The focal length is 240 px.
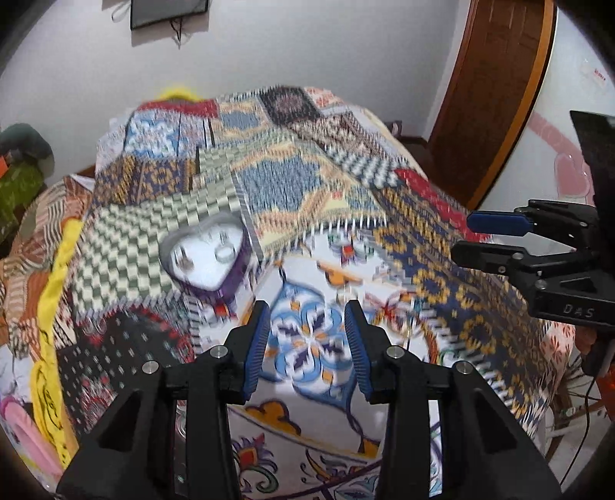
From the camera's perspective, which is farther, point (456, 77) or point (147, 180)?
point (456, 77)

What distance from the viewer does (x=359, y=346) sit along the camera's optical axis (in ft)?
0.287

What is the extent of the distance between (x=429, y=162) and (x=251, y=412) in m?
2.166

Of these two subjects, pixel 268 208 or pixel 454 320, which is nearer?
pixel 454 320

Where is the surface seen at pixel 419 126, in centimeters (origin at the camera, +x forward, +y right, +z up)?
(183.0, 104.8, 113.9)

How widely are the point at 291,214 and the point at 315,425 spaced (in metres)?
0.230

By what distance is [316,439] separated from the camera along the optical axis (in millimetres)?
108

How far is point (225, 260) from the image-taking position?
22.5 centimetres

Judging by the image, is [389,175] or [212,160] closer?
[389,175]

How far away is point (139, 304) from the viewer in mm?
204

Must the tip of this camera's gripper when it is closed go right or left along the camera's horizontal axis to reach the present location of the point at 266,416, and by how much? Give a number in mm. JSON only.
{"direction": "left", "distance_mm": 27}

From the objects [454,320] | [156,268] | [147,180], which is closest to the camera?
[454,320]

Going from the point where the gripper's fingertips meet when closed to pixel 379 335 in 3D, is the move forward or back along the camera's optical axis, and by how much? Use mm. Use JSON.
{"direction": "back", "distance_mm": 42}

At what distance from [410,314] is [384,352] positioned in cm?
12.2

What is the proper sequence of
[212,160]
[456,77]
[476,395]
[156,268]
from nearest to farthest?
[476,395]
[156,268]
[212,160]
[456,77]

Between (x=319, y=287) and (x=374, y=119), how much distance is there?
633mm

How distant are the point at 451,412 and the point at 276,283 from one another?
17.8 centimetres

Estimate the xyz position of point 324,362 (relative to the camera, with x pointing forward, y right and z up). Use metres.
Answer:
(0.155, 0.012, -0.082)

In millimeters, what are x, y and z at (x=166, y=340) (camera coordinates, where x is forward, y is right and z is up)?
(185, -137, -89)

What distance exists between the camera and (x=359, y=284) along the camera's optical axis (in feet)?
0.671

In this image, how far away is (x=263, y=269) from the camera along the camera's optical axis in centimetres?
23.8

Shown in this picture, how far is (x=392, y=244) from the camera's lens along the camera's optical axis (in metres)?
0.247

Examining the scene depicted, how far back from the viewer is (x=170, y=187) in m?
0.356

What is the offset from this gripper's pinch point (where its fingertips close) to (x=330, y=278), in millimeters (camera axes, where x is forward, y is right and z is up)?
(76, 20, 8)

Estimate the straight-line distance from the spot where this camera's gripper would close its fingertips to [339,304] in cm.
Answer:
6.6

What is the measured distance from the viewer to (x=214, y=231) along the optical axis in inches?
9.88

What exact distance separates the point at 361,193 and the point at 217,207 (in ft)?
0.633
